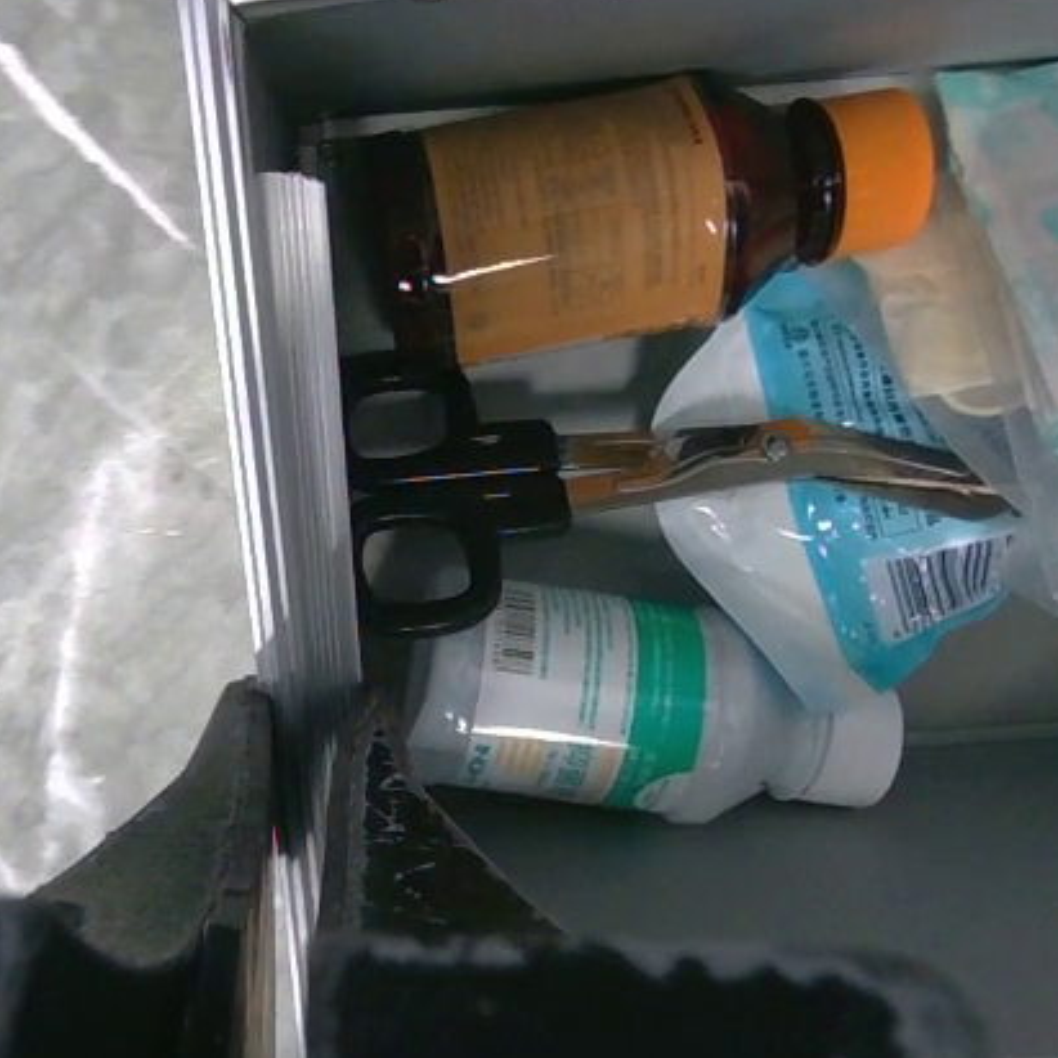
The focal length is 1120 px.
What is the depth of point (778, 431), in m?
0.195
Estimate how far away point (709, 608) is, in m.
0.224
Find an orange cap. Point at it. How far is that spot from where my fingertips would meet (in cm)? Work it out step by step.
Where the fingertips would meet: at (324, 717), depth ≈ 14.9 cm
Orange cap: at (884, 135), depth ≈ 18.7 cm
Ahead = object depth − fingertip depth = 18.7 − 14.9 = 3.8 cm
Right of the fingertips ≈ 9.3 cm
Down from the fingertips ≈ -9.4 cm
Distance = √(ahead² + right² + down²) = √(3.8² + 9.3² + (-9.4)²) = 13.8 cm
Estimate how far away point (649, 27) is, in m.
0.152
